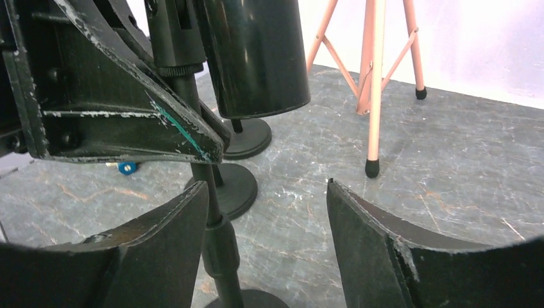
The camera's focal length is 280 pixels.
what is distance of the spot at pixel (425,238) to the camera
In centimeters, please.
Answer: 7.3 cm.
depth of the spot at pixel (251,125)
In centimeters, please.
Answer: 51.3 cm.
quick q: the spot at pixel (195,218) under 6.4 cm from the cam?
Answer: No.
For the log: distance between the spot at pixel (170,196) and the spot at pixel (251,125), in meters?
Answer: 0.190 m.
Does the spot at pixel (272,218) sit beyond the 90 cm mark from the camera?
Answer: No.
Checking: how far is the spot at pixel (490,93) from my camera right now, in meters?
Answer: 0.527 m.
